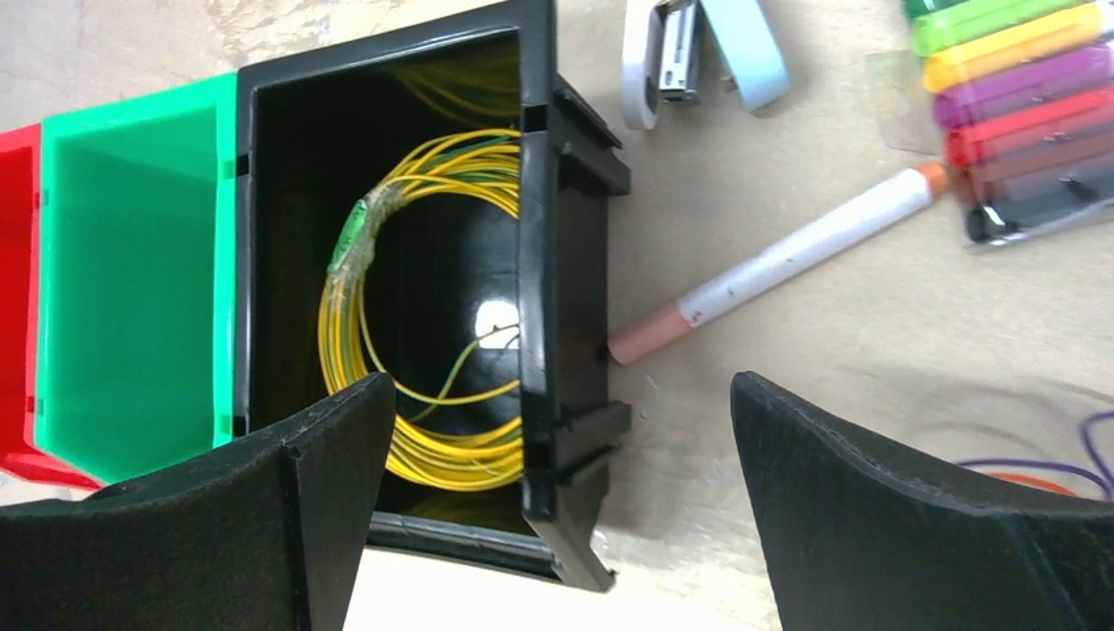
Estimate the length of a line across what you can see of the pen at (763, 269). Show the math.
Real span ≈ 12.3 cm
Edge pixels: (610, 352), (946, 171)
Apparent span = √((946 - 610)² + (352 - 171)²) = 382 px
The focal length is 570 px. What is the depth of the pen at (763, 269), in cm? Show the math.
Distance = focal length · real span / apparent span = 570 · 12.3 / 382 = 18.4 cm
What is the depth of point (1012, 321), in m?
0.174
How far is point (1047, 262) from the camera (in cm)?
17.1
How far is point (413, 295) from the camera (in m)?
0.254
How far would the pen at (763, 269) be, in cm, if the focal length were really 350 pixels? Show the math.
Distance = focal length · real span / apparent span = 350 · 12.3 / 382 = 11.3 cm
